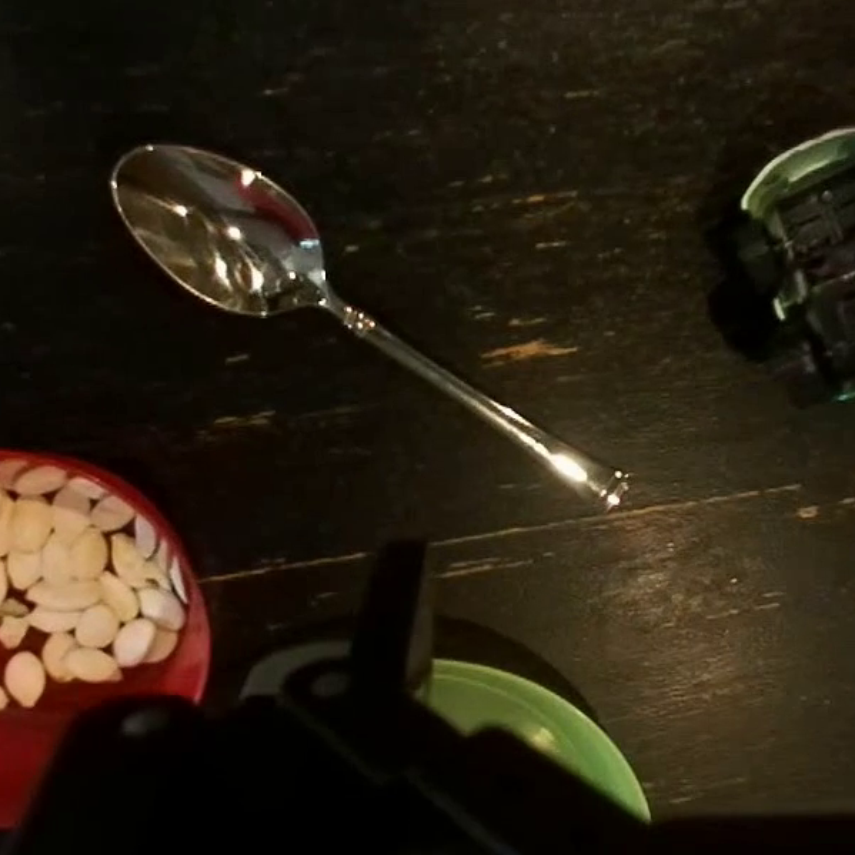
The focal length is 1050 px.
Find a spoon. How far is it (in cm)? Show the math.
Pixel: (217, 224)
Endpoints: (119, 161), (621, 496)
Span in the image = √((621 − 119)² + (496 − 161)²) = 604 px
Real span ≈ 19.6 cm
Distance = focal length × real span ÷ span in the image = 1050 × 19.6 ÷ 604 = 34.1 cm
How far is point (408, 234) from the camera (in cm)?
34.1
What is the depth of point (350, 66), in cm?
32.6
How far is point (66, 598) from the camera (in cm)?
34.6
